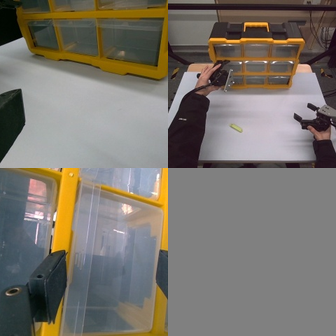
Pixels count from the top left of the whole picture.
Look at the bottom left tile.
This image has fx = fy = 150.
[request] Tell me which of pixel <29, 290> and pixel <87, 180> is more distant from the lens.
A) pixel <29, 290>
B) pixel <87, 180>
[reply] B
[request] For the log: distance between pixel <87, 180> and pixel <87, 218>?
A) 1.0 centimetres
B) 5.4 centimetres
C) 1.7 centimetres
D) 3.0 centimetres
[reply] D
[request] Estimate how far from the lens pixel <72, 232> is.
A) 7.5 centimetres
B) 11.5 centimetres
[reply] B
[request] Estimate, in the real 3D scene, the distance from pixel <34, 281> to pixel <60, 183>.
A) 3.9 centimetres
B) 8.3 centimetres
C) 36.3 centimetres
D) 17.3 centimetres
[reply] B
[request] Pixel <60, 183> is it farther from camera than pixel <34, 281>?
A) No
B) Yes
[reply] B
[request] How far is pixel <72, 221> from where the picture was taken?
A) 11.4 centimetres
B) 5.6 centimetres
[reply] A
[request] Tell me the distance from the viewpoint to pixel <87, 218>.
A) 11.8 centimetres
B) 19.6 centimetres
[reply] A
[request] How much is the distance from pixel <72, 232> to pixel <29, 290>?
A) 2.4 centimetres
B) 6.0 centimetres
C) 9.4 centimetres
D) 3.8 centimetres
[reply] B
